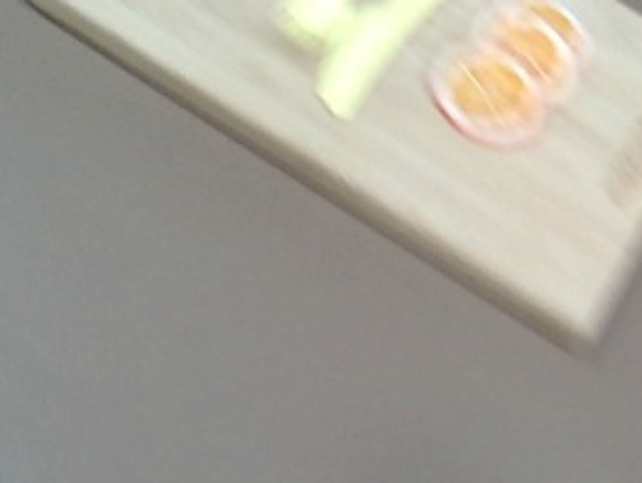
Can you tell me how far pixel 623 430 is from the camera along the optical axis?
1.429ft

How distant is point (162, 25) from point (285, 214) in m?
0.116

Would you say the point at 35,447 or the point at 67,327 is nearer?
the point at 35,447

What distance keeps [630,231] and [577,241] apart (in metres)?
0.034

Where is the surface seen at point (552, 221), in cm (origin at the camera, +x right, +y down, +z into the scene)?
(11.9, -1.0, 48.2)

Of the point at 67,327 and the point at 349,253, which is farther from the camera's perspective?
the point at 349,253

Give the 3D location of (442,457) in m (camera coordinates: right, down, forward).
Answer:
(0.053, 0.095, 0.412)

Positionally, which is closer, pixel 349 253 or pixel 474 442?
pixel 474 442

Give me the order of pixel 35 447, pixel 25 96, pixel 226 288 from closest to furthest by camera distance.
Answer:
pixel 35 447, pixel 226 288, pixel 25 96

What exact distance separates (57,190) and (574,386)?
256 mm

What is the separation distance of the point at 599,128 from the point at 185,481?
298mm

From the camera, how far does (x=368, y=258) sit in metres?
0.468

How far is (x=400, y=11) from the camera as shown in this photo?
1.773 feet

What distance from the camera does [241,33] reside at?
51.6cm

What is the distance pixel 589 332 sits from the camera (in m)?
0.451

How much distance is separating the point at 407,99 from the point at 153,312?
177 mm

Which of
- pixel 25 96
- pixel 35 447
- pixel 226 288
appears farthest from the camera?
pixel 25 96

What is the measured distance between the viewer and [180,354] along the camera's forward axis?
1.380 ft

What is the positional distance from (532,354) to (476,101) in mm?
143

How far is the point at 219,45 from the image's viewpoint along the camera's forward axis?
0.508 meters

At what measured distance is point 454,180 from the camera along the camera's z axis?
0.485 m

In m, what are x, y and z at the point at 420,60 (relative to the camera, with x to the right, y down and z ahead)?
(0.055, -0.097, 0.527)

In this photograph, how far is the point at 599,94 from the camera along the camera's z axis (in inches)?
21.32
